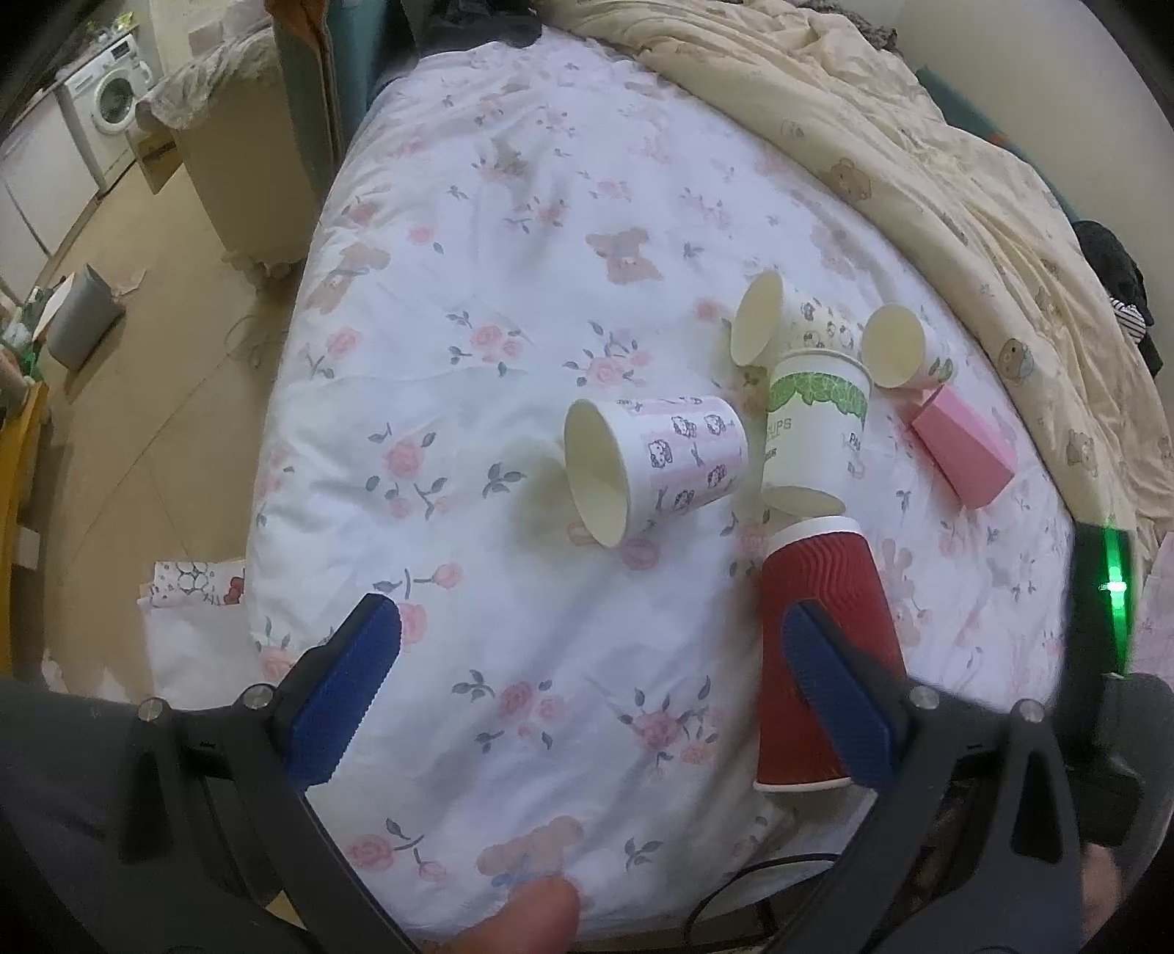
If this photo were printed on thin paper and held up to a light, would the patterned paper cup near (642, 461) look to the right or left of the smaller white paper cup near (902, 352) when seen from the front?
=> left
If the patterned paper cup near (642, 461) and the smaller white paper cup near (902, 352) swapped places, would the patterned paper cup near (642, 461) end up farther from the camera than it is now?
=> yes
After turning this image a quarter turn clockwise, is the smaller white paper cup near (902, 352) below or above the patterned paper cup near (642, 461)?
=> below
